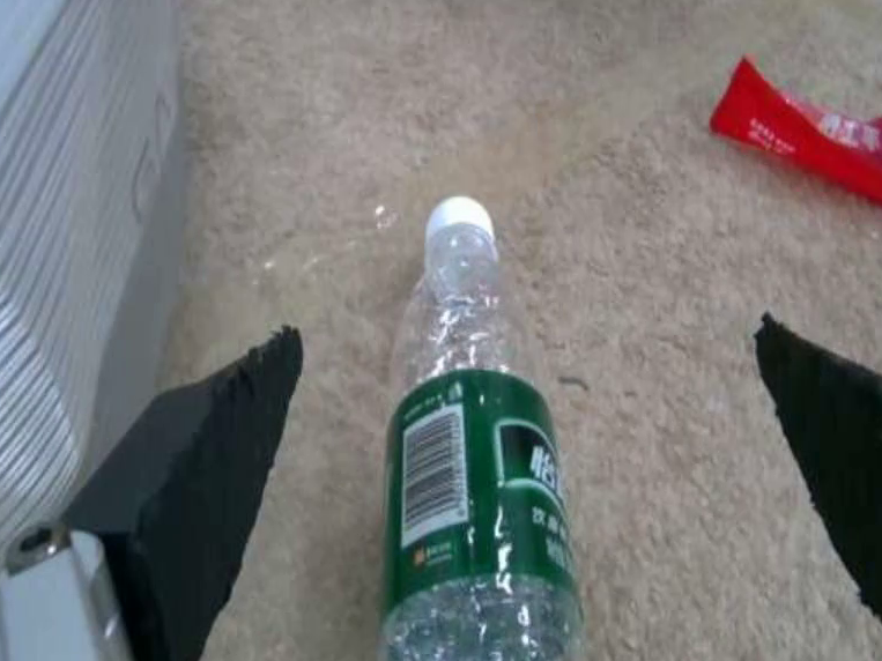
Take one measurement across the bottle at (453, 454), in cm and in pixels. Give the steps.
True size ≈ 5.7 cm
Edge pixels: (386, 454), (558, 454)
Size in pixels = 558 - 386 = 172 px
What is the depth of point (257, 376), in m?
0.11
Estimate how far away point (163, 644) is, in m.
0.08
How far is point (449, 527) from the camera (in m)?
0.16
